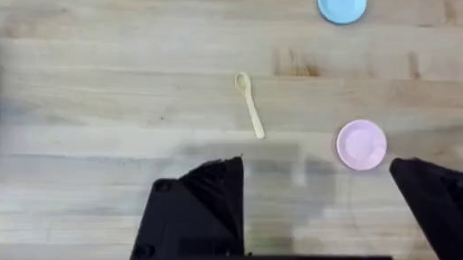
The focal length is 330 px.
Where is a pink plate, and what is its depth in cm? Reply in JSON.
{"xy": [360, 139], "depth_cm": 51.5}
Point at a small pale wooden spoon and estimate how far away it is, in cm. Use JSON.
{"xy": [243, 85], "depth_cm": 52.0}
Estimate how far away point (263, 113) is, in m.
0.52
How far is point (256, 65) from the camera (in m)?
0.52
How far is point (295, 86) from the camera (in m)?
0.52
